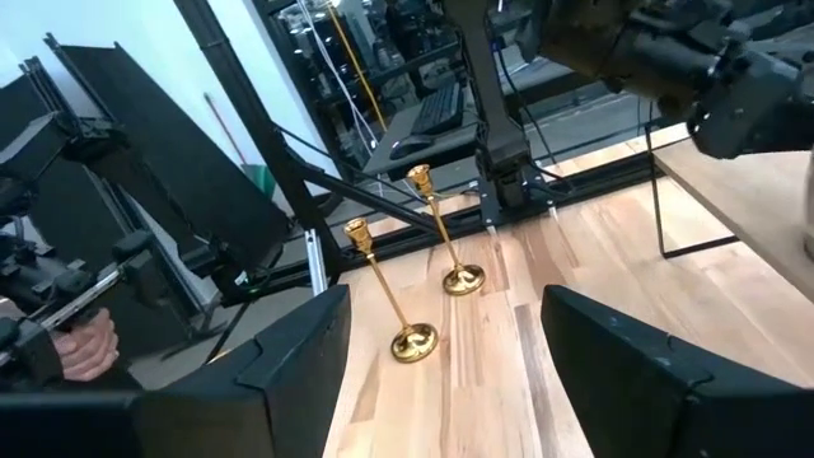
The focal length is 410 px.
Input: Does the end effector need a leftward or rightward shift to align with the gold stem @ (391, 297)? Tell me briefly.
Output: Measured against the claw, the gold stem @ (391, 297) lies left.
Input: What forward advance puts the fingertips level with the gold stem @ (391, 297)? (in centimetres) Tell me briefly.
Output: Looking down the gripper's axis, the fingertips are behind the gold stem @ (391, 297) by 36.1cm.
